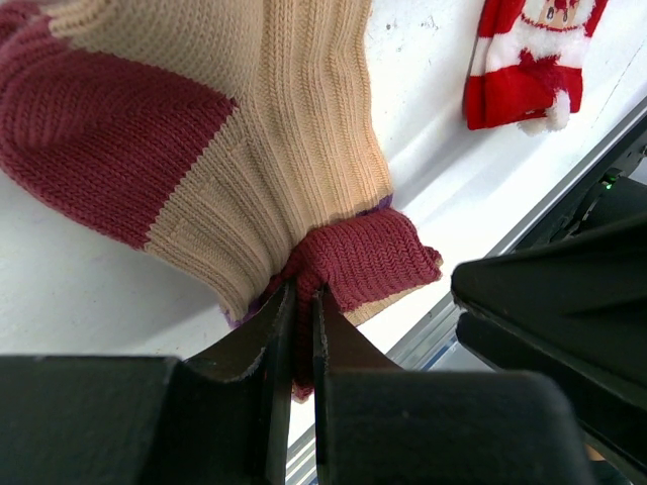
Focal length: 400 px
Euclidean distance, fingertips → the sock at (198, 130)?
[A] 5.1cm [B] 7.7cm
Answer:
[B] 7.7cm
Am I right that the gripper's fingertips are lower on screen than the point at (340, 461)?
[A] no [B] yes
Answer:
[A] no
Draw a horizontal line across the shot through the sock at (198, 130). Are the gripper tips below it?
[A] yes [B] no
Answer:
[A] yes
